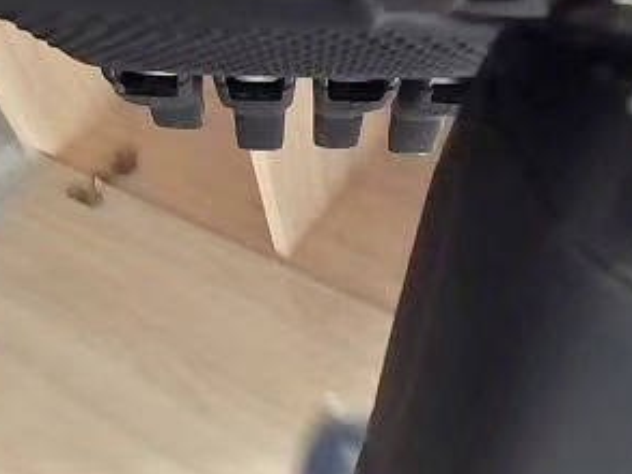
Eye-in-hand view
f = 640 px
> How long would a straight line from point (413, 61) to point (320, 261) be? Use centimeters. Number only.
66.4
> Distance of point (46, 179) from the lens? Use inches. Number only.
34.8
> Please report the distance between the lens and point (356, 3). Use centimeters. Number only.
6.3
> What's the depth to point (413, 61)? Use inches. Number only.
3.0
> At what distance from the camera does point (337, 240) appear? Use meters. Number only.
0.749
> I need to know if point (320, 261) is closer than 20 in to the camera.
No
